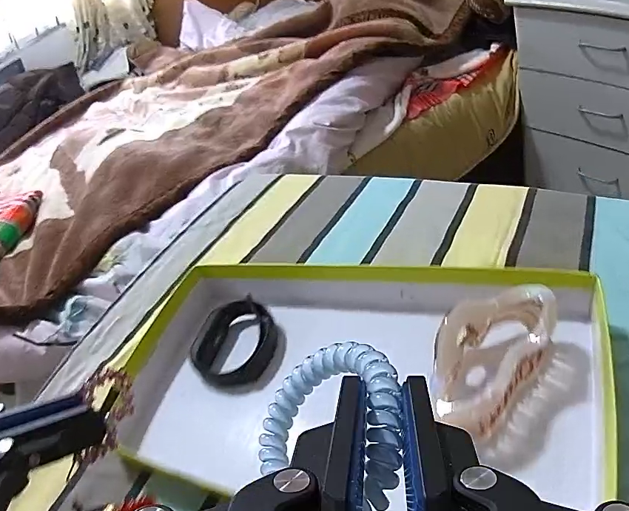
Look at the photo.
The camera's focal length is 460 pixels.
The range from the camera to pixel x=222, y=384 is 27.6cm.
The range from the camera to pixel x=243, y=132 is 79.6cm.
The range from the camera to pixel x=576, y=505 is 15.7cm.
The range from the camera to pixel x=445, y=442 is 8.8cm.
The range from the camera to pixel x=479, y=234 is 32.4cm.
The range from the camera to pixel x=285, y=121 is 73.3cm.
